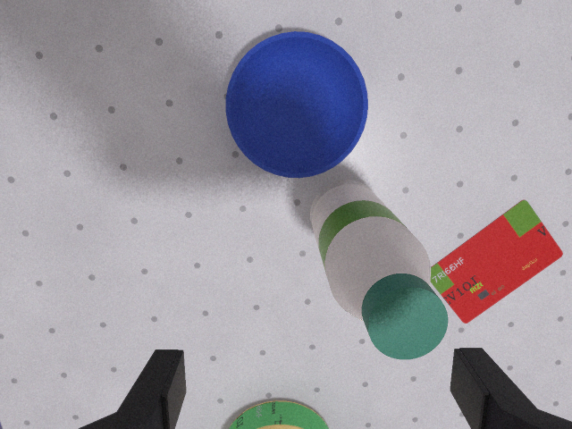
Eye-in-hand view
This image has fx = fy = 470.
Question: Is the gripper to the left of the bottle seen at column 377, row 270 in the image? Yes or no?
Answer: Yes

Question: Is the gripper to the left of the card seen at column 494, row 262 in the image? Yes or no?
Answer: Yes

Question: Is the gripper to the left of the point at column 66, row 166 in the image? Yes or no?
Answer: No

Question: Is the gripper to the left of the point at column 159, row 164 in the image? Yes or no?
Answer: No

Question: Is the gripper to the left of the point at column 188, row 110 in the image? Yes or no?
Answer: No

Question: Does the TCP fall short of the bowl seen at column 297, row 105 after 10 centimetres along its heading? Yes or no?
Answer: Yes

